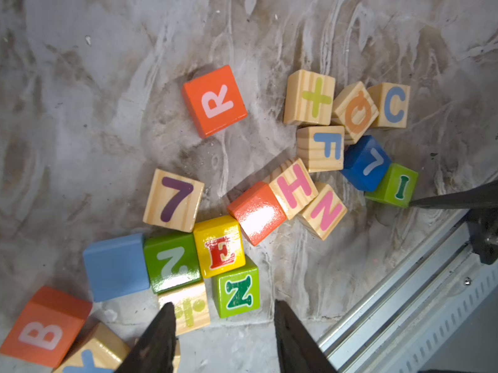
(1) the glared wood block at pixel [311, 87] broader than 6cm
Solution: nope
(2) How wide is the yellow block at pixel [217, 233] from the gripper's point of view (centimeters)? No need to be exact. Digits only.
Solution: 3
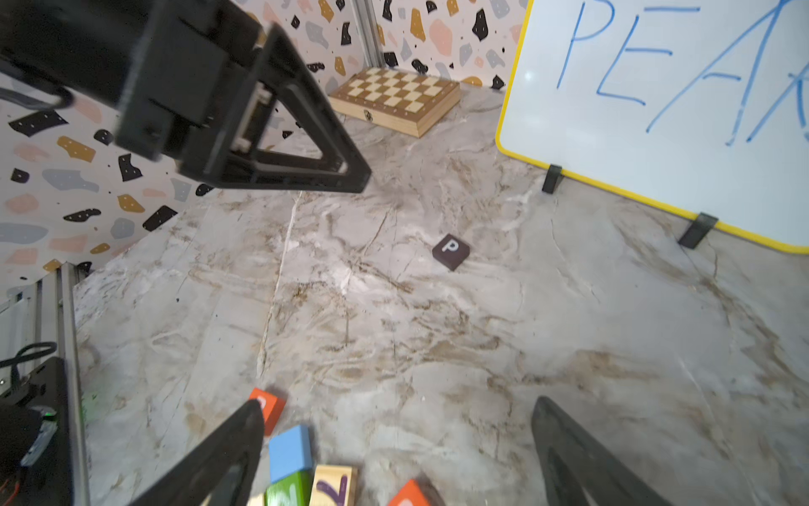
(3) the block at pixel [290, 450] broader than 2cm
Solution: yep
